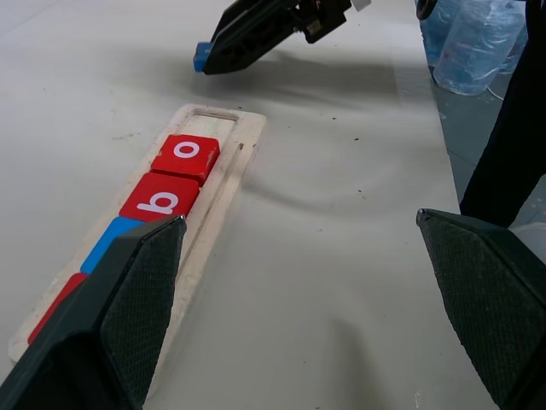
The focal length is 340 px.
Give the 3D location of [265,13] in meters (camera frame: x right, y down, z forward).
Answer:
(-0.005, -0.123, 0.212)

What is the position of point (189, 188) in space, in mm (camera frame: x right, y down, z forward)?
(-43, -10, 176)

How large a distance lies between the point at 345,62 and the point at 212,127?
0.440 ft

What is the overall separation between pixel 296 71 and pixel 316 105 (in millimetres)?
48

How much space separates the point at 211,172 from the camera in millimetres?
192

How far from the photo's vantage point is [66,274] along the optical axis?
0.153 meters

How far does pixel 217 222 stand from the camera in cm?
17.0

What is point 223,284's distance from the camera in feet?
0.493

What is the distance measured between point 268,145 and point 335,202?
0.059m

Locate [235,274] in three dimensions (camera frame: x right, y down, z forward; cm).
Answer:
(-1.7, 3.1, 15.3)

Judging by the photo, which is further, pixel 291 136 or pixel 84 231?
pixel 291 136

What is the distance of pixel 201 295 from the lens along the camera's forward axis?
14.6 centimetres

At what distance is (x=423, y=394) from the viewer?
0.397 feet

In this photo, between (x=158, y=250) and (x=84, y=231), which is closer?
(x=158, y=250)

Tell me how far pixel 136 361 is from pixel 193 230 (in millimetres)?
101

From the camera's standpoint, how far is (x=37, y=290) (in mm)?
148

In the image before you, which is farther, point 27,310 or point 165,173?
point 165,173

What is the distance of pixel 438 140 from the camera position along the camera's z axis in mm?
217

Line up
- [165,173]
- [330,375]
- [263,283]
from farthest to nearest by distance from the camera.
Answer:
[165,173], [263,283], [330,375]

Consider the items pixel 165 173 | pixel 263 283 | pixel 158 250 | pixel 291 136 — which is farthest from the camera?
pixel 291 136

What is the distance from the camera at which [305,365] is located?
5.03 inches

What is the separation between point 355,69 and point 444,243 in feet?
0.726

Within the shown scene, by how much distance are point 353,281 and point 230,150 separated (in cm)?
10.6
